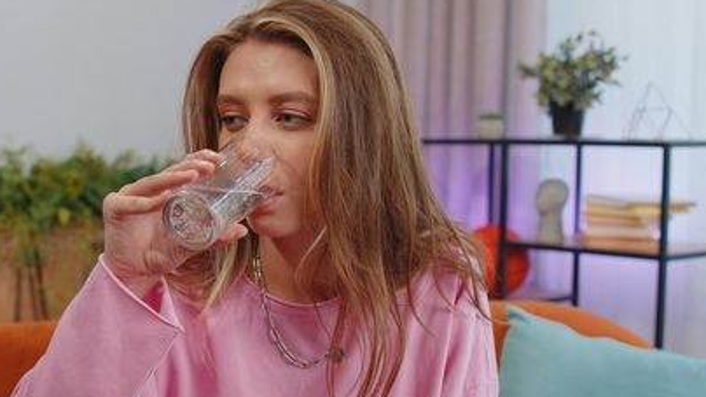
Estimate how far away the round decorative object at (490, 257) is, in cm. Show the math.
Edge pixels: (494, 223), (512, 294)
Physical size ≈ 23.6 cm
Apparent size = √((512 - 494)² + (294 - 223)²) = 73 px
Focal length ≈ 1240 px
Depth = focal length × physical size / apparent size = 1240 × 23.6 / 73 = 400.9 cm
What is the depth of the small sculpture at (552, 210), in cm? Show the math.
Edge pixels: (554, 177), (546, 243)
Physical size ≈ 20.3 cm
Apparent size = √((554 - 546)² + (243 - 177)²) = 66 px
Depth = focal length × physical size / apparent size = 1240 × 20.3 / 66 = 381.4 cm
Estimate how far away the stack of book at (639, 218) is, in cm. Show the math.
Edge pixels: (585, 198), (696, 206)
Physical size ≈ 32.8 cm
Apparent size = √((696 - 585)² + (206 - 198)²) = 111 px
Depth = focal length × physical size / apparent size = 1240 × 32.8 / 111 = 366.4 cm
